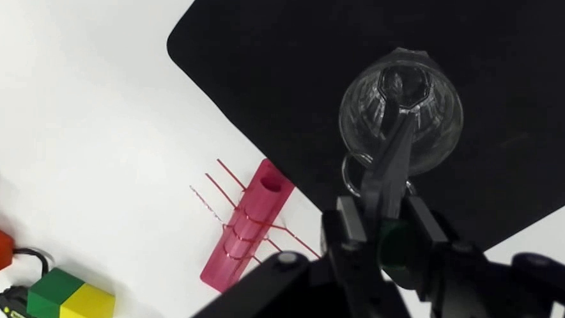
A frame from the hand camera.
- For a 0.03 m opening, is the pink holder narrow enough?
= no
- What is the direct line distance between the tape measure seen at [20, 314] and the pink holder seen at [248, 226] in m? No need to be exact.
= 0.41
